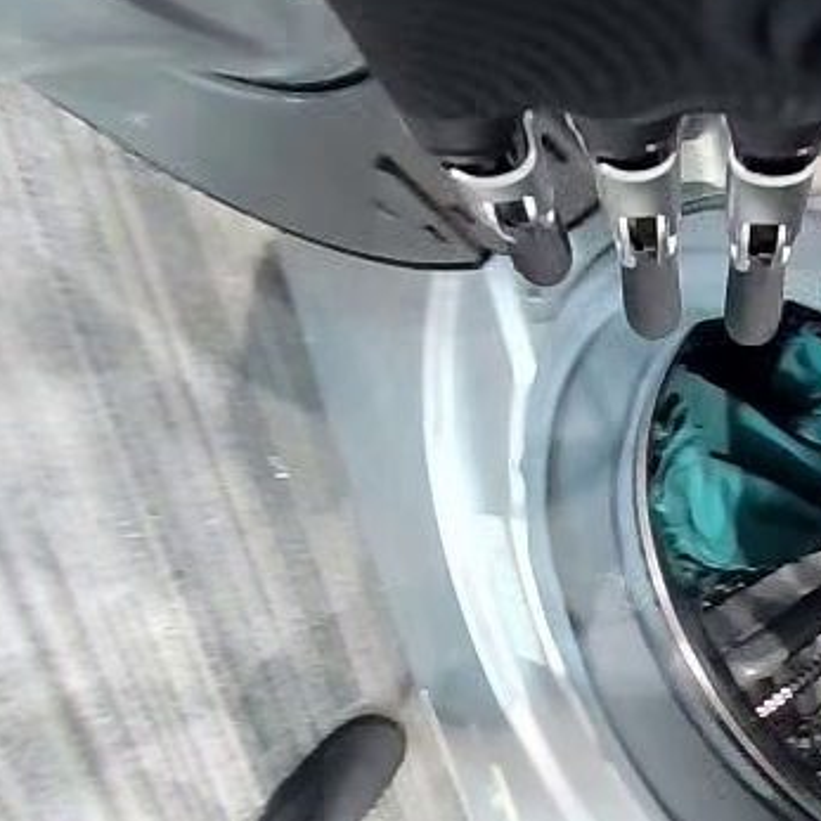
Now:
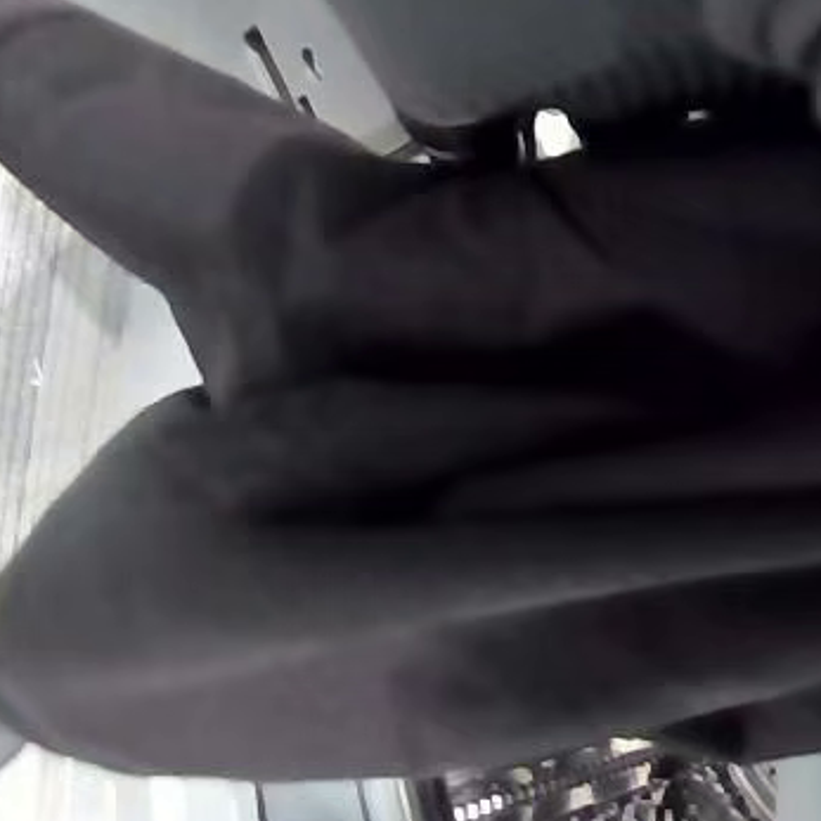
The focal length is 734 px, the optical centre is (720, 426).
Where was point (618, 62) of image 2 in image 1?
on the gripper
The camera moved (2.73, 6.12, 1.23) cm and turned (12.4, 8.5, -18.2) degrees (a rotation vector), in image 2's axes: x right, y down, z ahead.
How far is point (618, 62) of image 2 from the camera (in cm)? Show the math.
Match in image 1: it moves with the camera, so can't triangulate
Depth by eye: about 7.0 cm
